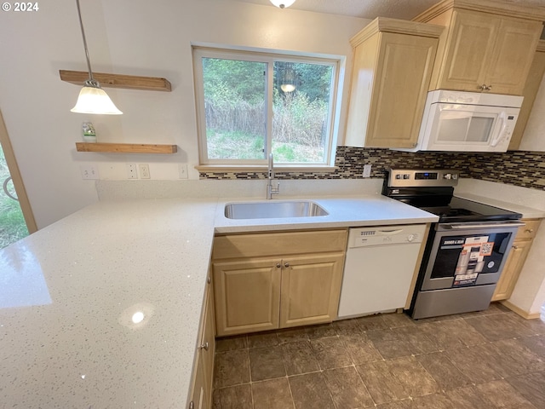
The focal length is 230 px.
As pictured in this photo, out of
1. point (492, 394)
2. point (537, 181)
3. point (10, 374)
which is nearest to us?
point (10, 374)

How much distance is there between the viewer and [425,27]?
147cm

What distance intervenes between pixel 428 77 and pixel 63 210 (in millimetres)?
2780

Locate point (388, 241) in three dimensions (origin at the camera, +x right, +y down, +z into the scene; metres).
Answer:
(0.79, 0.25, 1.57)

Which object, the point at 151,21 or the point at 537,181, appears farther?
the point at 537,181

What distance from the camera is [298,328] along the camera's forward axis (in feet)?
5.74

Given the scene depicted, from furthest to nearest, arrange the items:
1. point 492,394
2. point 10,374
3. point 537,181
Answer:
point 537,181, point 492,394, point 10,374

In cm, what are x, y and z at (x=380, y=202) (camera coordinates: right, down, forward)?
(87, -2, 187)

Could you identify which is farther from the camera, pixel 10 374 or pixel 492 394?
pixel 492 394

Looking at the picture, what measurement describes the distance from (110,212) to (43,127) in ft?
2.44

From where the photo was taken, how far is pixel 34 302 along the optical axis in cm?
70

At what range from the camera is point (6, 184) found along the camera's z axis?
160 cm

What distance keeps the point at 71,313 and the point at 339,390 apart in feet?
4.62

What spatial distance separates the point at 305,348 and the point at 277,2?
2063mm

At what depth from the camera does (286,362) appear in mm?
1495

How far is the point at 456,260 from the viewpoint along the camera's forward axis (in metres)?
1.69

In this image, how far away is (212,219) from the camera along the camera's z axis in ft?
4.70

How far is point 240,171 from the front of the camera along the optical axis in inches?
73.2

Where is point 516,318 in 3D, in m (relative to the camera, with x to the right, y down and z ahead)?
(2.01, 0.94, 1.90)

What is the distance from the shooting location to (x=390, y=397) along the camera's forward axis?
1.31 metres

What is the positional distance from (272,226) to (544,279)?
2.20 m

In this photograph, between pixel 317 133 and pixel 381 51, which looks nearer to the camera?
pixel 381 51

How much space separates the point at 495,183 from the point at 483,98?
0.91 m
